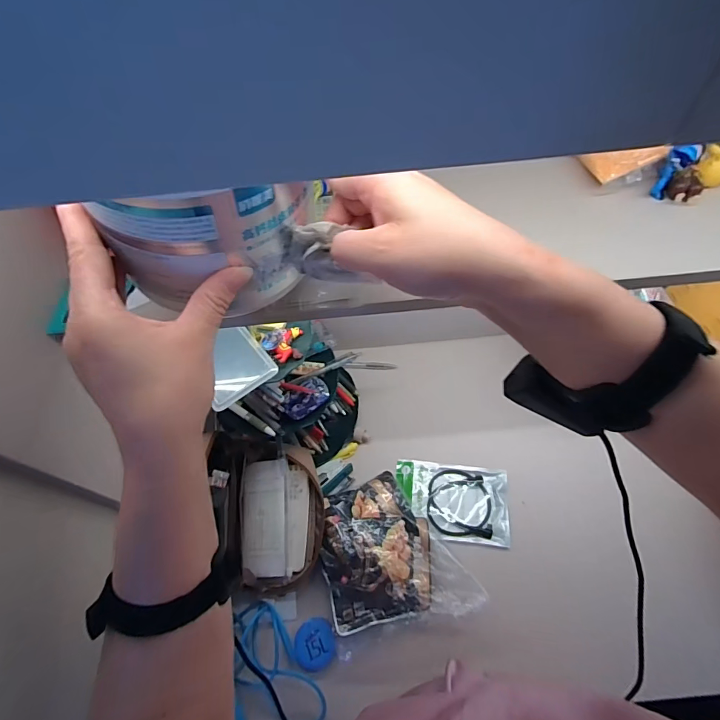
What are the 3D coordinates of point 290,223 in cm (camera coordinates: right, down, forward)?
(-4.2, -8.3, 25.3)

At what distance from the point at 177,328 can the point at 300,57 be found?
0.489m

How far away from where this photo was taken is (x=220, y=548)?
11.29 inches

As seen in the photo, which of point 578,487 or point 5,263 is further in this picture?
point 578,487

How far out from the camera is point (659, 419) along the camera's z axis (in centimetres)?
22.8

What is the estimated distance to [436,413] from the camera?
2.437ft

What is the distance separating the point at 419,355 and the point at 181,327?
570 mm

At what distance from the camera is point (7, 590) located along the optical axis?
30.7 centimetres

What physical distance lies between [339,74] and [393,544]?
65.1cm

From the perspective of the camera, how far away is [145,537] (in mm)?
231

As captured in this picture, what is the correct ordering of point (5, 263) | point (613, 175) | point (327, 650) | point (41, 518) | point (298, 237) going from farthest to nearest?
point (327, 650)
point (613, 175)
point (41, 518)
point (5, 263)
point (298, 237)

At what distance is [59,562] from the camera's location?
34.3 cm

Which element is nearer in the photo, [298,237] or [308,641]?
[298,237]

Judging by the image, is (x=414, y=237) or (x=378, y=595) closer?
(x=414, y=237)

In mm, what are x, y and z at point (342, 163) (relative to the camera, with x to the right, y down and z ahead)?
(-26, -290, 613)

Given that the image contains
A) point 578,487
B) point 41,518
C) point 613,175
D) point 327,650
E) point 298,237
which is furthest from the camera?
point 578,487

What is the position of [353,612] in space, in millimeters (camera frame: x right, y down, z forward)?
(-8, 336, 553)

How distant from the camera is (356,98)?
22.92 inches

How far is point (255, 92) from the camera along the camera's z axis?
53.4 centimetres

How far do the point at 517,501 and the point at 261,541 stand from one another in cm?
39.7

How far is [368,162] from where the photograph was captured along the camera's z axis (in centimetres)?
62.5

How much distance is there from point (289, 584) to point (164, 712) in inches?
12.94

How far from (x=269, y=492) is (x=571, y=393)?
0.475 meters
